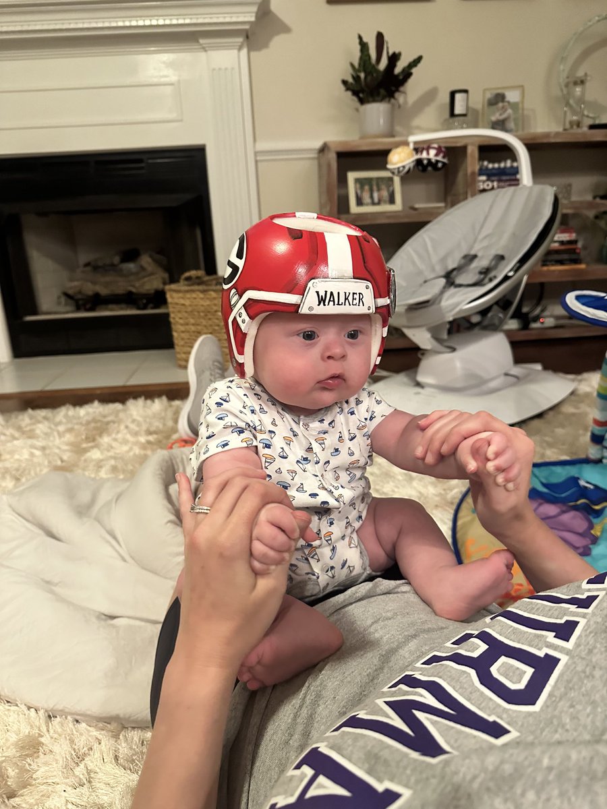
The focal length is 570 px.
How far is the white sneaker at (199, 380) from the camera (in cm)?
183.9
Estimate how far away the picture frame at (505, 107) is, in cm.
287.9
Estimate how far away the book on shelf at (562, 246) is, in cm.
285.5
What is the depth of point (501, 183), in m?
2.787
